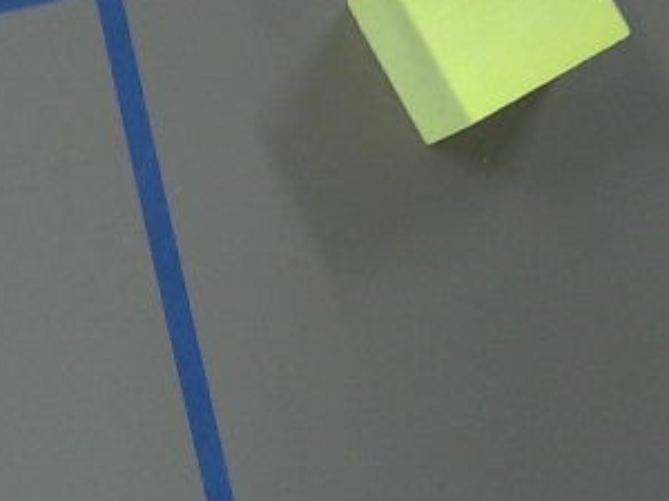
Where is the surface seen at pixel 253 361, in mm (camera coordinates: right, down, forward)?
(-31, 42, 391)

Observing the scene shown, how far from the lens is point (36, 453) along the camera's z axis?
37.9cm

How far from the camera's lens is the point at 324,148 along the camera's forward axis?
39.5 centimetres

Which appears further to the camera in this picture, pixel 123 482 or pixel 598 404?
pixel 598 404

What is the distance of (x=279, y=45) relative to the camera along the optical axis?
0.39m

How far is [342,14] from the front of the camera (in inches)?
15.60

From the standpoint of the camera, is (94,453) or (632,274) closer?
(94,453)

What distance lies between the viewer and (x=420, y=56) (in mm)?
355

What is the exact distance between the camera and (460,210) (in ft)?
1.32

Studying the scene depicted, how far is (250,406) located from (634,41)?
204 millimetres

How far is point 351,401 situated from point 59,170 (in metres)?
0.14

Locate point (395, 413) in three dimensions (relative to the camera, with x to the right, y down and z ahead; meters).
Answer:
(0.022, 0.061, 0.400)

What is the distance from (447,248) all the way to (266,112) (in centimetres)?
8.6

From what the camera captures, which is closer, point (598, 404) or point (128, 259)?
point (128, 259)

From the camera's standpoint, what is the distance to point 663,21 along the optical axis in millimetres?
416

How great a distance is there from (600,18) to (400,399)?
155mm

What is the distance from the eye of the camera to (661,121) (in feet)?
1.36

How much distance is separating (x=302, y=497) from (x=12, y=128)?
176 millimetres

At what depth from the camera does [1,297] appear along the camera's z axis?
1.233 feet

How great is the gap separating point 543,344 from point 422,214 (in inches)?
2.63

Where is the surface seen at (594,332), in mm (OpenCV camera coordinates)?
(97, 31, 412)
